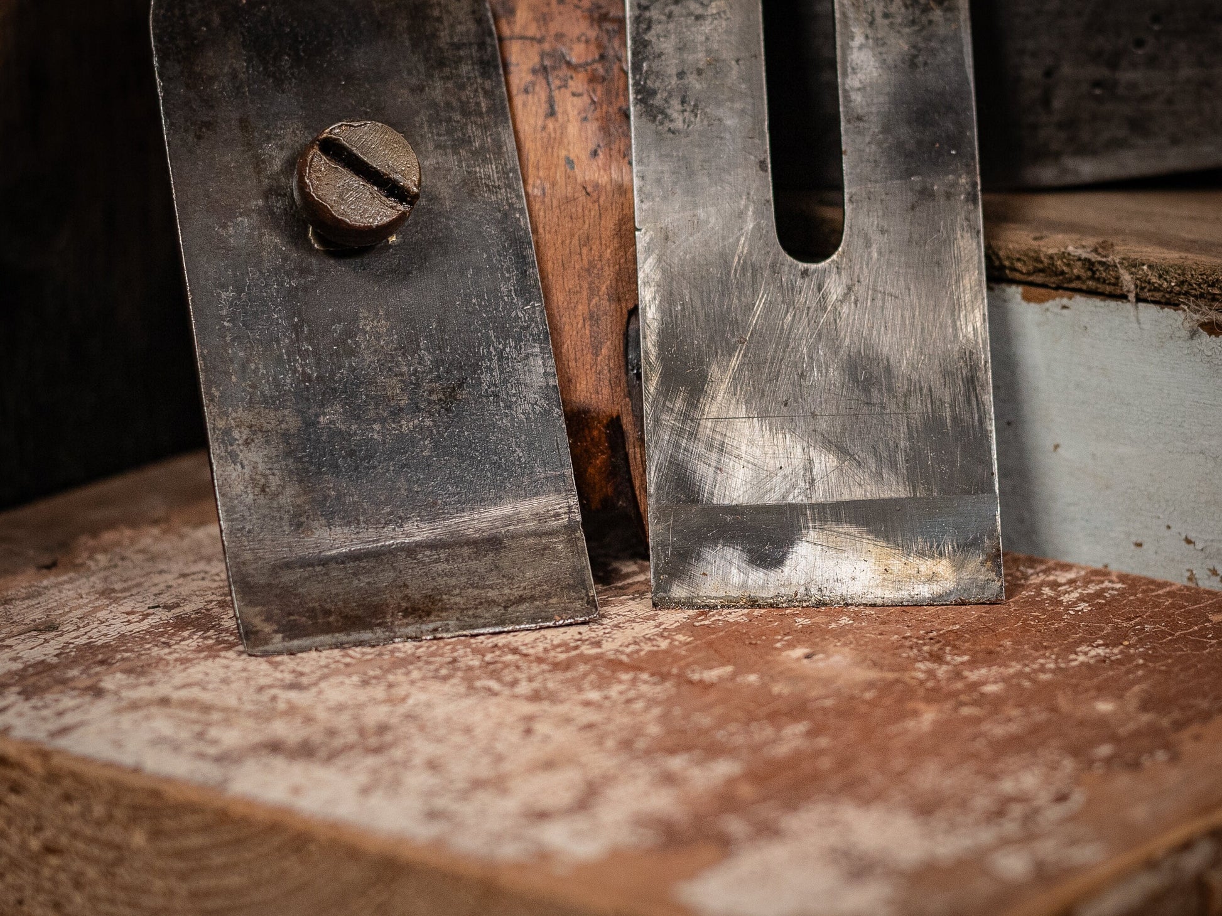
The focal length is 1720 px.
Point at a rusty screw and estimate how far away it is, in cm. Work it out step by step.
Position in the image: (357, 183)
Edges: (319, 235), (395, 131)
Size in the image = √((395 − 319)² + (235 − 131)²) = 129 px
Actual size ≈ 1.9 cm
Depth = focal length × actual size / size in the image = 1720 × 1.9 / 129 = 25.3 cm
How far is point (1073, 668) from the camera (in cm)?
24.1
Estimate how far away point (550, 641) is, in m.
0.251
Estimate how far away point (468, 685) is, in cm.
23.8
